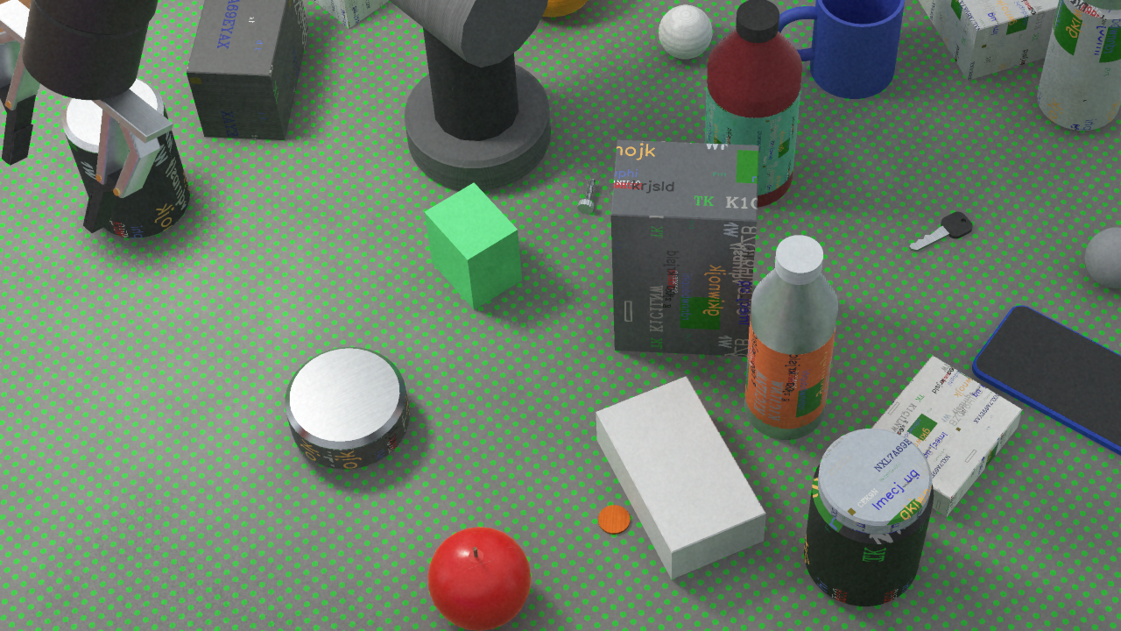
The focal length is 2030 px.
What's the z-distance of the box at <683, 246> from the camera? A rough figure will do. Answer: 4 ft
Work out how far pixel <790, 331> is from the camera's viewpoint. A rough figure will do. Answer: 4 ft
What is the distance between the camera and the can at <347, 407>? A rough figure will do. Answer: 5 ft
Could you estimate how far the block at <474, 245> is from the camera? A rough figure will do. Answer: 5 ft
Judge whether the bottle at <791, 343> lies more than 9 ft away from the camera. Answer: no
Work out whether pixel <1017, 2> or pixel <439, 591> is the more distant one. Answer: pixel <1017, 2>
Work out how far pixel <480, 292> is from the camera's viewpoint. A rough figure will do. Answer: 5 ft
What distance separates pixel <903, 324> from the camera? A rough figure will do. Answer: 5 ft
